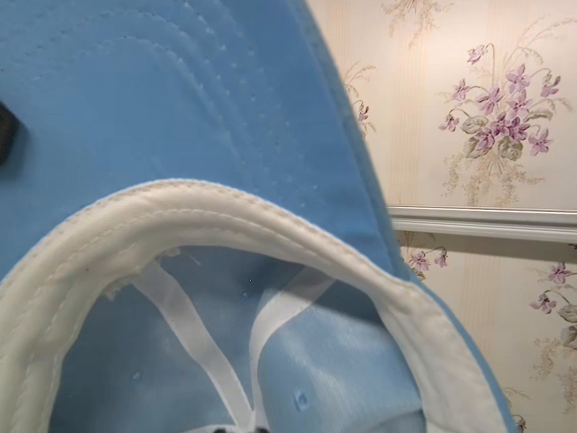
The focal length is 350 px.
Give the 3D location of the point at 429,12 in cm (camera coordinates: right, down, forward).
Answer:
(17.6, -24.4, 51.1)

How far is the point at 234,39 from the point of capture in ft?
0.276

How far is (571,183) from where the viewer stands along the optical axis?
44.0 cm

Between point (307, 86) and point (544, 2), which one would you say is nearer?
point (307, 86)

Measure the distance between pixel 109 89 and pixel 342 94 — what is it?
61mm

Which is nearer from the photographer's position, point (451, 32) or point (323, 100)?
point (323, 100)

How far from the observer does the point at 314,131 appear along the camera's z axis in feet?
0.279

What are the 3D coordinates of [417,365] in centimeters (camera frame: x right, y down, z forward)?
(3.4, 3.8, 9.9)

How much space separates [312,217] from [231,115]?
0.105ft

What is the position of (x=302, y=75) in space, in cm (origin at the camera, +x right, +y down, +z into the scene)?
(0.2, -2.9, 8.2)

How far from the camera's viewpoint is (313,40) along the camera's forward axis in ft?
0.280

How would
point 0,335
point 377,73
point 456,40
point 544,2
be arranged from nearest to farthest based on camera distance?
1. point 0,335
2. point 544,2
3. point 456,40
4. point 377,73

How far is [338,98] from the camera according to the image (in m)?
0.083

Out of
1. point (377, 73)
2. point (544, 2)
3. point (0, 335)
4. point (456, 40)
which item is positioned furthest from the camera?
point (377, 73)

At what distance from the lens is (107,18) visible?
0.088 meters

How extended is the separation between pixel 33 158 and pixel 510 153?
50.6 centimetres

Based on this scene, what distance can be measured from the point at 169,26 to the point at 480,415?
121mm

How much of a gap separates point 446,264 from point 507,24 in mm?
273

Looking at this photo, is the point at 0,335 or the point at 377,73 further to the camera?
the point at 377,73

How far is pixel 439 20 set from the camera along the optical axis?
506mm

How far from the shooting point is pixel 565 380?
44.4 cm

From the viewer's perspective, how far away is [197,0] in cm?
8.4

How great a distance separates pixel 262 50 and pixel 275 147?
2.0 centimetres
